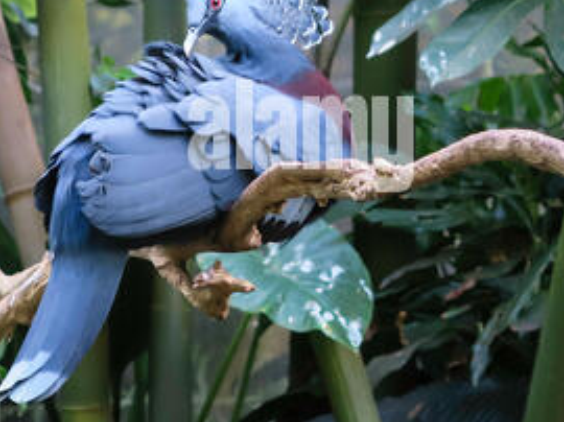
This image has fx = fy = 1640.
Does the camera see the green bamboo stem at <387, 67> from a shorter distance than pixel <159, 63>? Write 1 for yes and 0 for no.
0
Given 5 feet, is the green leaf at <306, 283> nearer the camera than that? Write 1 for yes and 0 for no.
0
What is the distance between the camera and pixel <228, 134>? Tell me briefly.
The distance between the lens and pixel <228, 134> is 5.0 feet.
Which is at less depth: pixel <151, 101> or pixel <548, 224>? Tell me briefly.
Between pixel <151, 101> and pixel <548, 224>, the one more in the foreground is pixel <151, 101>.
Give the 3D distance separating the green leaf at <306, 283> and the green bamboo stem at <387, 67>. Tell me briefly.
Straight-line distance, the green leaf at <306, 283> to the green bamboo stem at <387, 67>: 1.4 feet.
